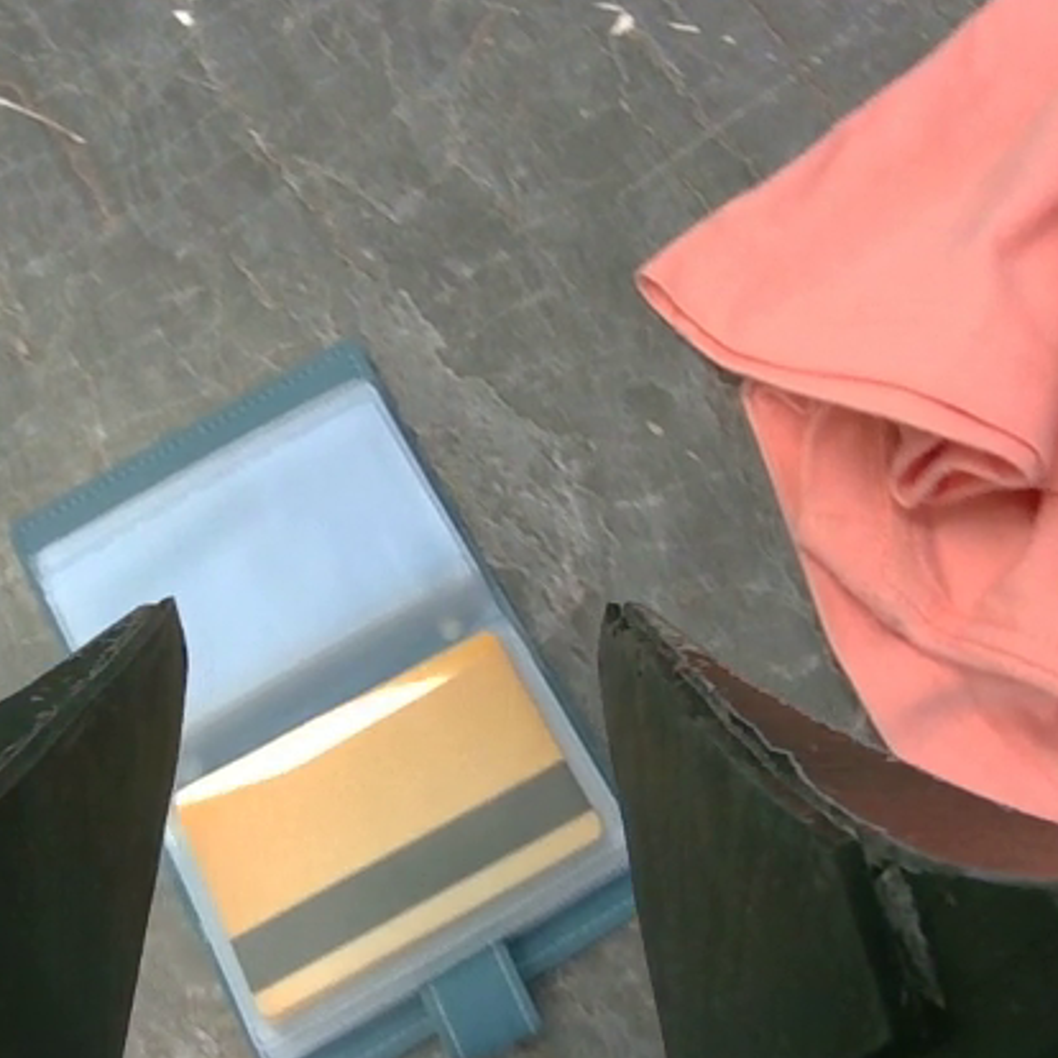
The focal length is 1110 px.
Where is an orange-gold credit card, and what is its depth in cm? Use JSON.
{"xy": [364, 829], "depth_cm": 25.0}
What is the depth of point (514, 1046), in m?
0.25
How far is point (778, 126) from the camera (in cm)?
30.5
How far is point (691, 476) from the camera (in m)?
0.28
